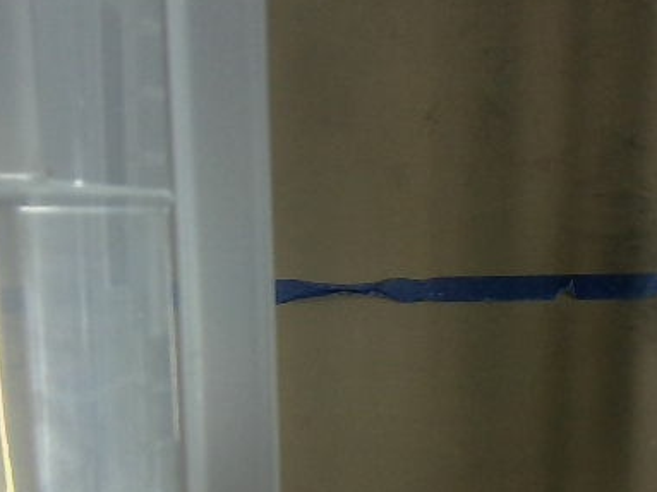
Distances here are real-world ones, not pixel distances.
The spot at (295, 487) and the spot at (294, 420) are 3 cm apart.
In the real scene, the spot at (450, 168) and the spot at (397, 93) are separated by 3 cm, point to point.
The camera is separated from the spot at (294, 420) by 32 cm.
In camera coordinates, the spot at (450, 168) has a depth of 30 cm.
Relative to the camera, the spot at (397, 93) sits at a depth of 30 cm.
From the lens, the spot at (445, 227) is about 30 cm away.
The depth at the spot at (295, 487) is 32 cm.
